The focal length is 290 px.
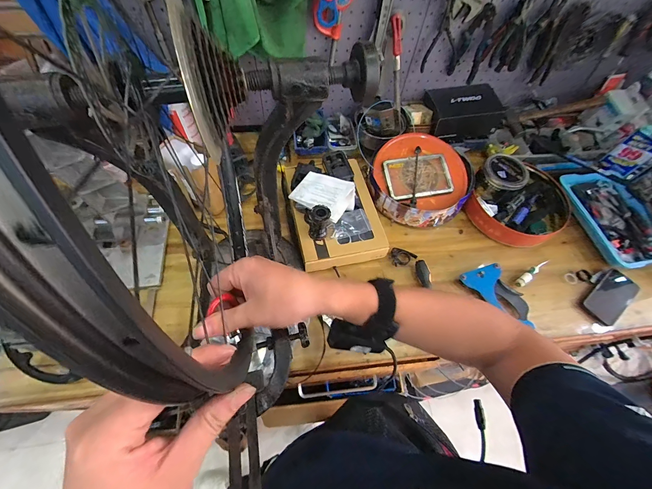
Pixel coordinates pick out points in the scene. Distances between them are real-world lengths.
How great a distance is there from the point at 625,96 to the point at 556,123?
10.29 inches

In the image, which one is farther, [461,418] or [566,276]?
[461,418]

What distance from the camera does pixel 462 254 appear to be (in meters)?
0.82

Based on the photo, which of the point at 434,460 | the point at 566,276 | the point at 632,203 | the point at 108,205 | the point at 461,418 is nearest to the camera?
the point at 434,460

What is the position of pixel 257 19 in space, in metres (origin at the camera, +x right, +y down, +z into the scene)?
(-0.150, -0.496, 0.637)

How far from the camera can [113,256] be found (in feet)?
2.43

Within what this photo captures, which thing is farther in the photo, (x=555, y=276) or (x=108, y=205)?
(x=555, y=276)

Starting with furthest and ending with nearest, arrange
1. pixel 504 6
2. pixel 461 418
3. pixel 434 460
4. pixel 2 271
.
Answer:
pixel 461 418, pixel 504 6, pixel 434 460, pixel 2 271

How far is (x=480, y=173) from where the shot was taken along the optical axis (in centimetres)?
88.2

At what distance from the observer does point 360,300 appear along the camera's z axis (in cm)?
29.3

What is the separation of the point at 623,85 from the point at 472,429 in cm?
139.4

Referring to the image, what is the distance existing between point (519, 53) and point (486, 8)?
0.19m

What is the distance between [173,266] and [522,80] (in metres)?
1.17

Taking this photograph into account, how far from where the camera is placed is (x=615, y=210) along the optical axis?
3.068 feet

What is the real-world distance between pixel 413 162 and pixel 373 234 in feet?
0.87

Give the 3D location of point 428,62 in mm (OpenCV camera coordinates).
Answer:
(309, -548, 871)

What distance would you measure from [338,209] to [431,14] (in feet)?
1.82

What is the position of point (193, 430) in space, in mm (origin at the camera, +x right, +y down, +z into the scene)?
(-82, 115, 179)

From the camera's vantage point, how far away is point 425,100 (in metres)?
0.95

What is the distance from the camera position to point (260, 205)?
446mm

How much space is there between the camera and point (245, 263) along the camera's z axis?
0.972 feet

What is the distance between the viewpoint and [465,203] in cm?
86.5

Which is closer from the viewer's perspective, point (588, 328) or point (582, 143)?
point (588, 328)
